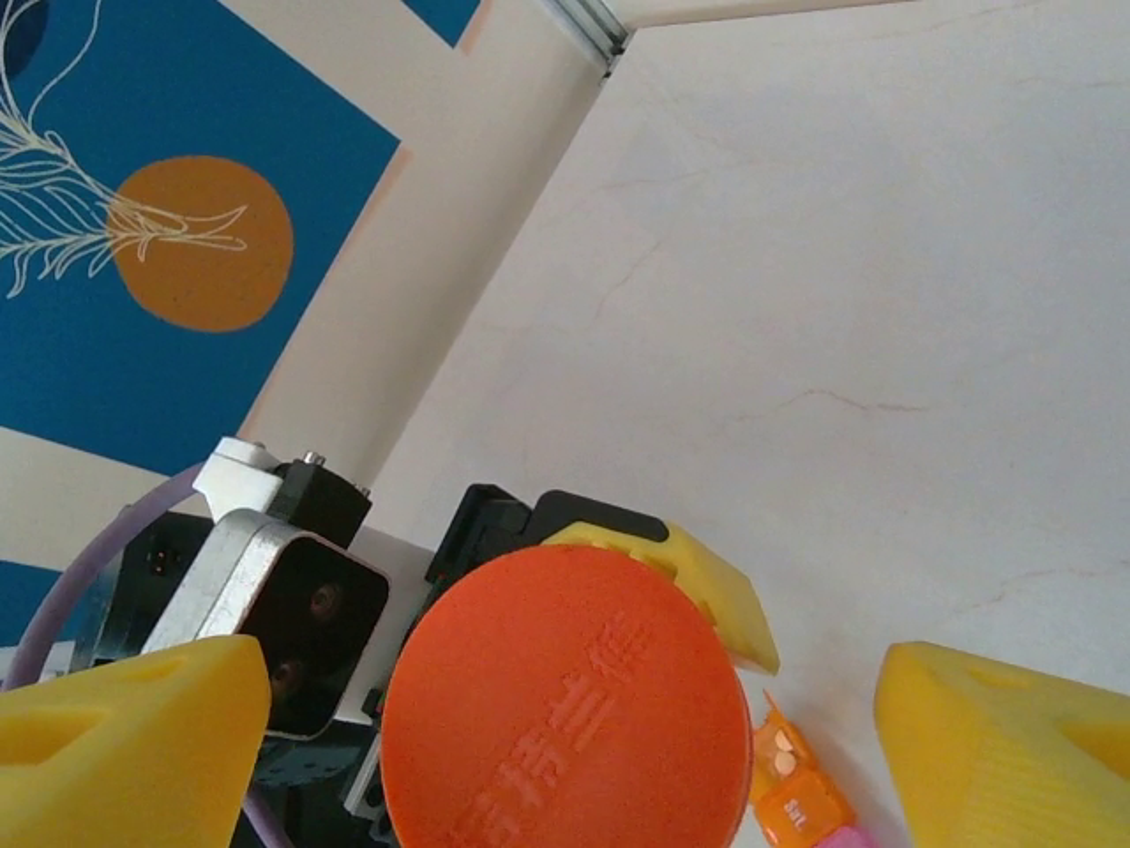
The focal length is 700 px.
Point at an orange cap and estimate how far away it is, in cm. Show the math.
Position in the image: (567, 702)
Edges: (387, 696), (744, 696)
Size in pixels = 744 − 387 = 357 px
Actual size ≈ 5.0 cm
Depth = focal length × actual size / size in pixels = 700 × 5.0 / 357 = 9.8 cm
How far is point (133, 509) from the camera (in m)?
0.191
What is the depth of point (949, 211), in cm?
41.9
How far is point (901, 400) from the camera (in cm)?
39.7
